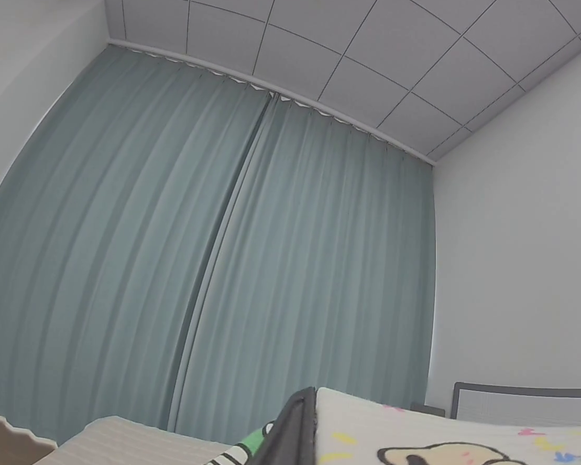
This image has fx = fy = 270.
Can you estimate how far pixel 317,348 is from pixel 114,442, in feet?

4.0 ft

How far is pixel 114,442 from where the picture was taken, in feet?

2.5 ft

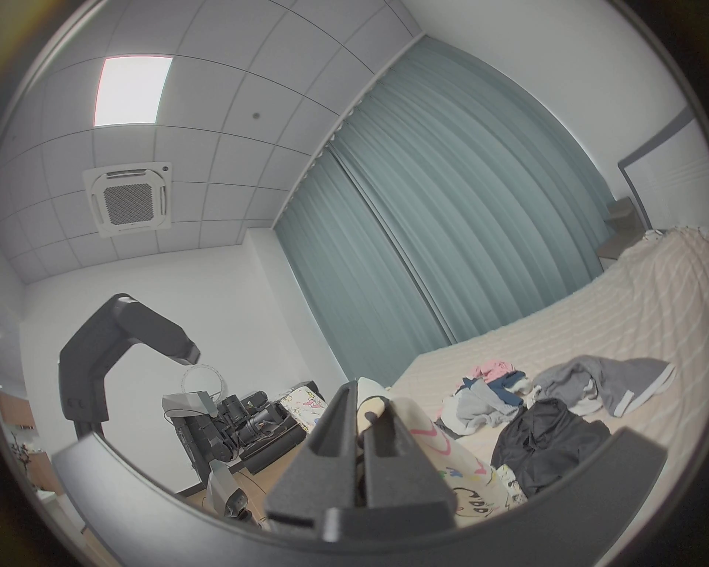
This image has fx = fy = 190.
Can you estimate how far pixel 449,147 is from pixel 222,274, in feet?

10.3 ft

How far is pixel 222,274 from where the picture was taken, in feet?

8.2 ft

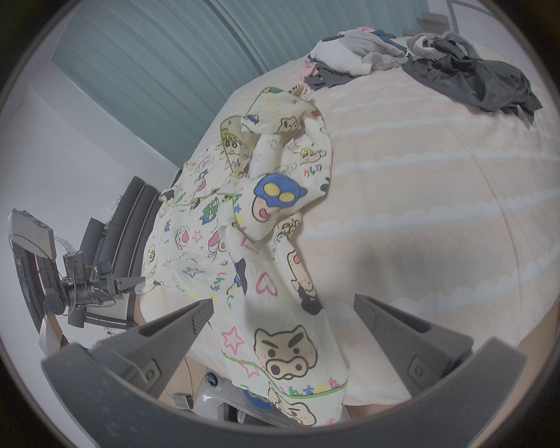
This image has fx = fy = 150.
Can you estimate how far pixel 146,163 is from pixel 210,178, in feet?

6.3 ft

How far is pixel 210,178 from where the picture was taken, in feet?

1.1 ft

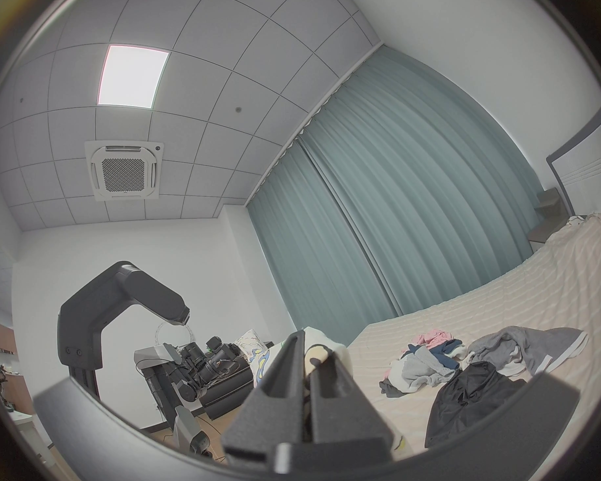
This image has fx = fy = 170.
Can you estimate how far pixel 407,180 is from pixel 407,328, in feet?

4.1 ft

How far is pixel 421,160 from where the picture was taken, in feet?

4.1 ft

